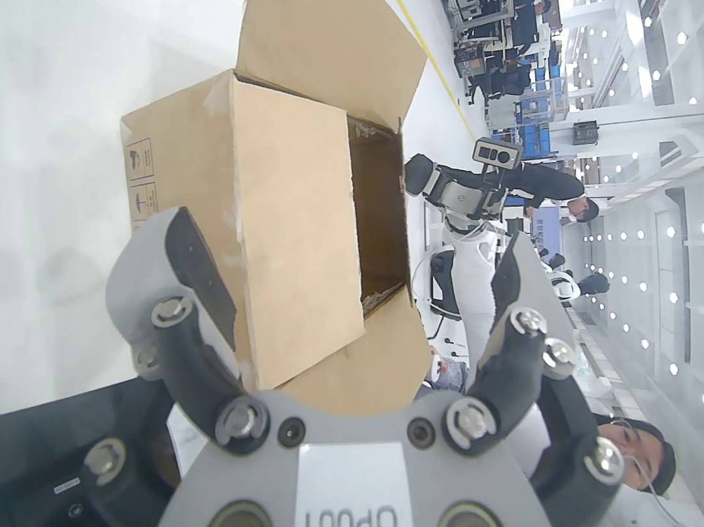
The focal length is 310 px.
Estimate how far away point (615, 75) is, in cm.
669.3
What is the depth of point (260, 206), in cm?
22.5
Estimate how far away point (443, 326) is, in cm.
348.5
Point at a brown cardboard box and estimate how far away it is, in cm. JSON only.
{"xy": [282, 152], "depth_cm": 24.4}
